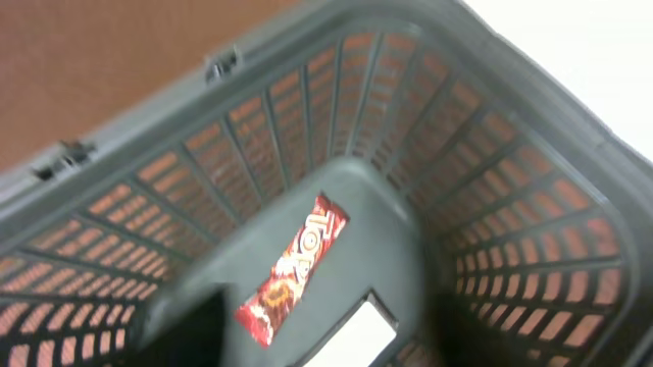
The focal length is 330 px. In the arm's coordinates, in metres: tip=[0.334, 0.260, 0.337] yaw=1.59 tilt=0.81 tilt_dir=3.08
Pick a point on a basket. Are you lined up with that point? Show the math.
Basket: pixel (372, 103)
Where the gripper would land, going straight down: (303, 302)
Gap right in the image ≈ 0.063 m
Gap up in the image ≈ 0.195 m
Image right, in the arm's axes = (cos(yaw), sin(yaw)) = (cos(1.59), sin(1.59)) = (-0.019, 1.000)
Image up, in the arm's axes = (-sin(yaw), cos(yaw)) = (-1.000, -0.019)
Move = gap right · image right + gap up · image up = 0.063 · (-0.019, 1.000) + 0.195 · (-1.000, -0.019) = (-0.196, 0.059) m
Goal = tip + move = (0.334, 0.260) + (-0.196, 0.059) = (0.138, 0.319) m
Length of the move = √((-0.196)² + 0.059²) = 0.205 m
Lined up (within 0.02 m)? 0.205 ≥ 0.02, so no
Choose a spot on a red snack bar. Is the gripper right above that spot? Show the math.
Red snack bar: pixel (261, 314)
Where the gripper would land, going straight down: (303, 302)
Gap right in the image ≈ -0.047 m
Gap up in the image ≈ -0.014 m
Image right, in the arm's axes = (cos(yaw), sin(yaw)) = (cos(1.59), sin(1.59)) = (-0.019, 1.000)
Image up, in the arm's axes = (-sin(yaw), cos(yaw)) = (-1.000, -0.019)
Move = gap right · image right + gap up · image up = -0.047 · (-0.019, 1.000) + (-0.014) · (-1.000, -0.019) = (0.015, -0.047) m
Goal = tip + move = (0.334, 0.260) + (0.015, -0.047) = (0.349, 0.213) m
Length of the move = √(0.015² + (-0.047)²) = 0.049 m
Lined up (within 0.02 m)? 0.049 ≥ 0.02, so no
